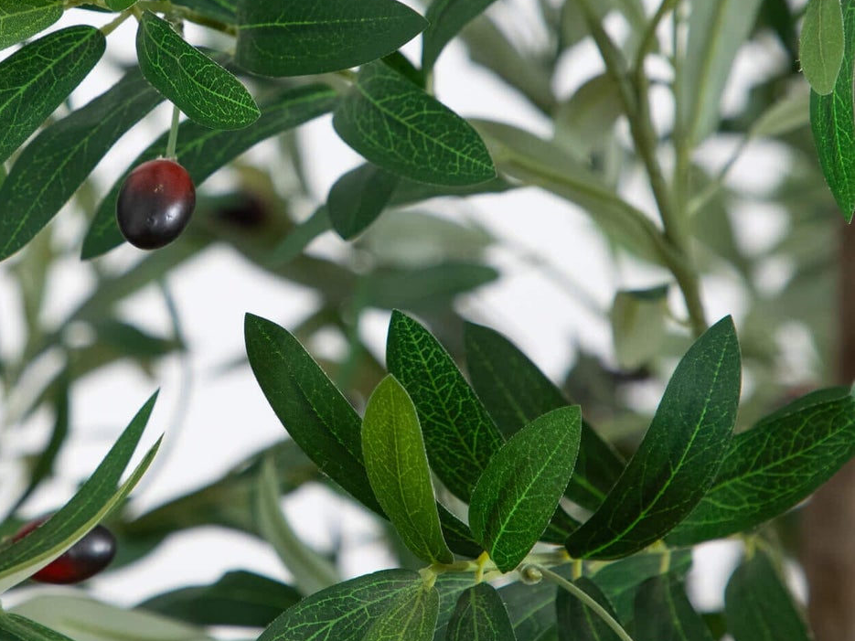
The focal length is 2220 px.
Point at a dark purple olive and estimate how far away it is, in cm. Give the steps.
Pixel: (76, 556)
Edge pixels: (29, 577), (116, 550)
Apparent size = sqrt((116 - 29)**2 + (577 - 550)**2) = 91 px
Real size ~ 1.9 cm
Depth = focal length * real size / apparent size = 2220 * 1.9 / 91 = 46.4 cm
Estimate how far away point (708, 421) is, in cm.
42.2
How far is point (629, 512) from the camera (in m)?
0.433
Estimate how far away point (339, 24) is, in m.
0.418
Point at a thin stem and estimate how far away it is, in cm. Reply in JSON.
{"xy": [583, 600], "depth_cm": 44.3}
